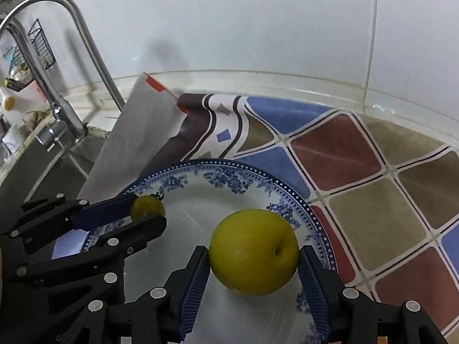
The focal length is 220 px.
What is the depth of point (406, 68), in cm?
13.1
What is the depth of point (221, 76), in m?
0.226
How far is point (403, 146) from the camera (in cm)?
15.9
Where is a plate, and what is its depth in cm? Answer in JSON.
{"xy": [286, 202], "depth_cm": 16.7}
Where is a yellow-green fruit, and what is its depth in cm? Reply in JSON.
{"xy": [254, 253], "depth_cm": 10.1}
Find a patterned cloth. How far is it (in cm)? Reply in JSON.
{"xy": [413, 202], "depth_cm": 16.0}
